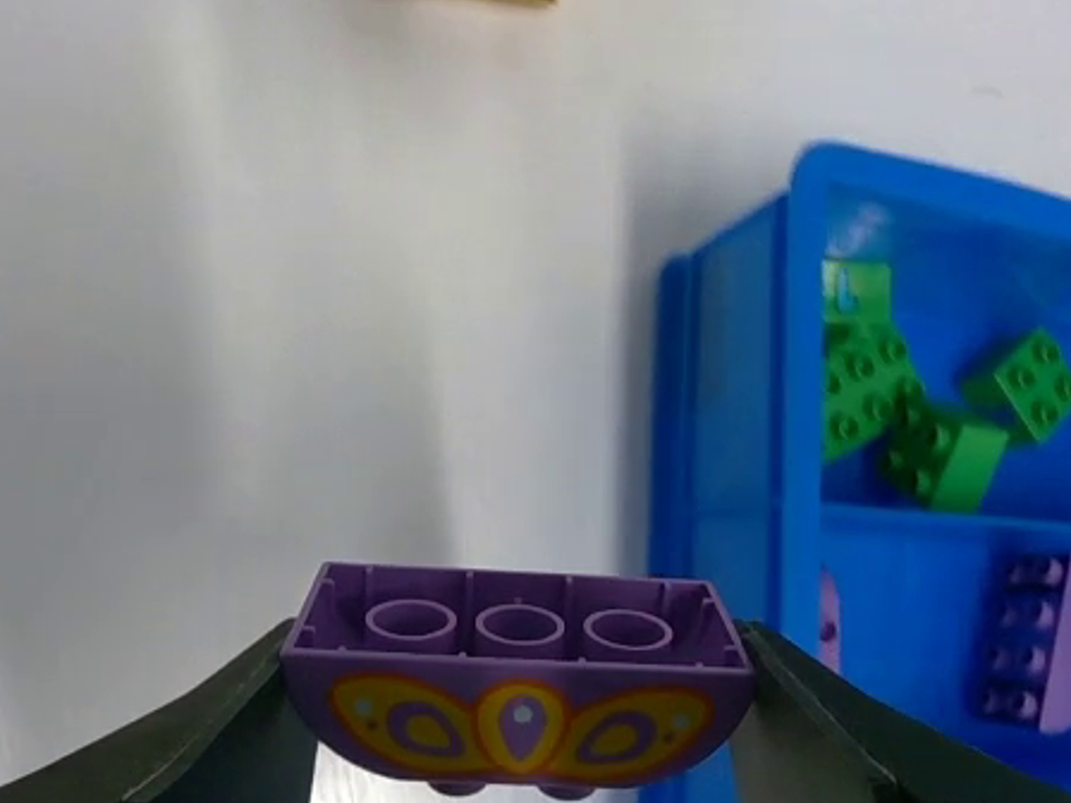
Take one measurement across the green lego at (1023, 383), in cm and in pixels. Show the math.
Real size: about 3.3 cm
Opposite edges: (998, 358), (1062, 422)
Size in pixels = sqrt((1062 - 998)^2 + (422 - 358)^2) = 91 px
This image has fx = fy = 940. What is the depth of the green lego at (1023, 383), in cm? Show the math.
Distance = focal length * real size / size in pixels = 940 * 3.3 / 91 = 34.1 cm
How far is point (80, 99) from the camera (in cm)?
25.4
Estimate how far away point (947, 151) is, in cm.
35.9
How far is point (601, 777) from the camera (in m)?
0.130
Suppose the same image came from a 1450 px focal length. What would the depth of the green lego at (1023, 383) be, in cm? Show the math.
Distance = focal length * real size / size in pixels = 1450 * 3.3 / 91 = 52.6 cm
